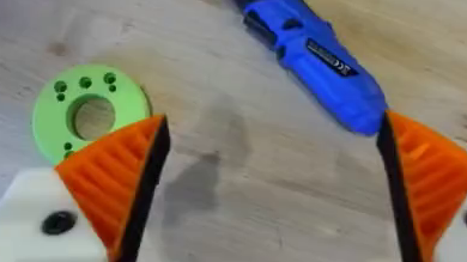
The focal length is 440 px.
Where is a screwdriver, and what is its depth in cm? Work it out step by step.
Pixel: (295, 43)
Edges: (279, 62), (323, 20)
Apparent size = √((323 - 279)² + (62 - 20)²) = 61 px
Physical size ≈ 5.2 cm
Depth = focal length × physical size / apparent size = 440 × 5.2 / 61 = 37.5 cm
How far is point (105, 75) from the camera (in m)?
0.361
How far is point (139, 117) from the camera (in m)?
0.356
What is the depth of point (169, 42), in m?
0.393
